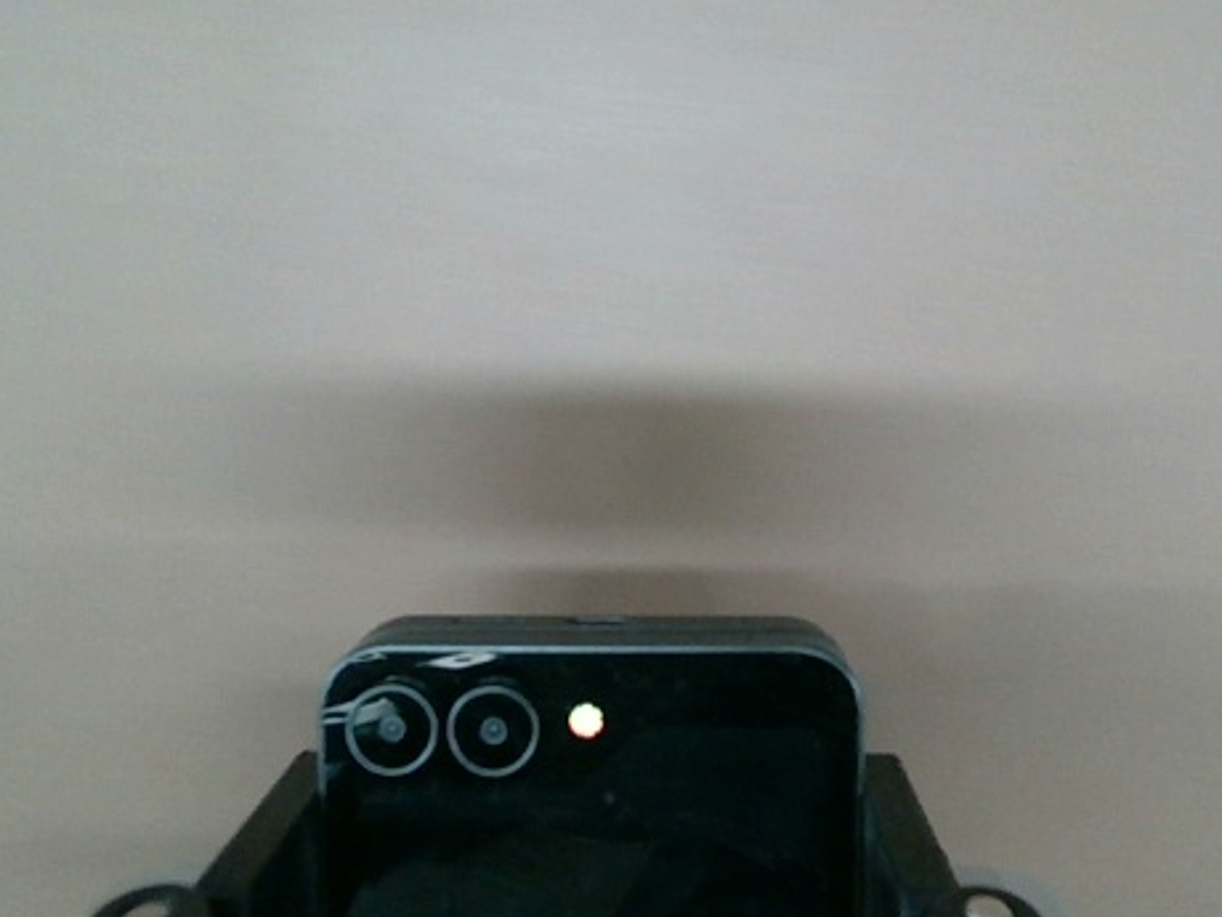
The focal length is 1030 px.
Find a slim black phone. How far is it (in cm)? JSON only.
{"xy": [591, 817], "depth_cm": 13.6}
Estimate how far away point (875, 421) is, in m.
0.221
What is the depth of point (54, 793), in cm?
22.6
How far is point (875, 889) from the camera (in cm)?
13.3
